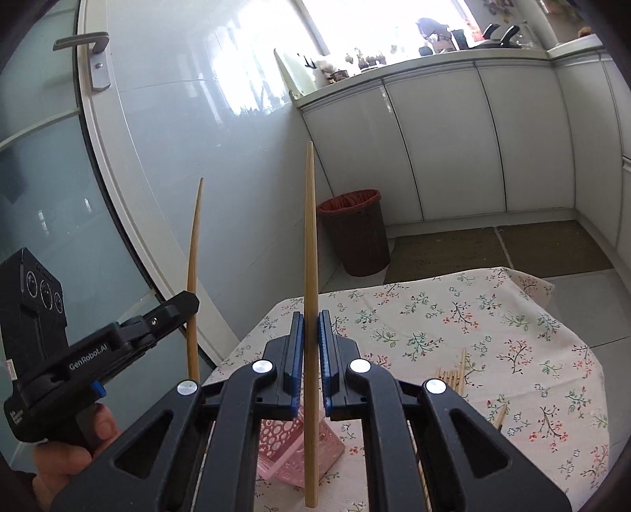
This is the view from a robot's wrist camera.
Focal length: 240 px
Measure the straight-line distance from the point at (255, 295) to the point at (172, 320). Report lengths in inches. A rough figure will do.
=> Around 22 in, point to point.
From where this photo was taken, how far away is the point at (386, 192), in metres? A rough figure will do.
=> It's roughly 1.01 m from the lens.
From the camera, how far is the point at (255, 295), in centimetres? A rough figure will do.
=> It's about 70 cm away.
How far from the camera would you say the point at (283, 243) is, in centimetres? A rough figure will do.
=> Around 82 cm.
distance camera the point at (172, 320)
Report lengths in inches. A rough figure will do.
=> It's roughly 6 in from the lens.
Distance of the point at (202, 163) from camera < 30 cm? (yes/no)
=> No
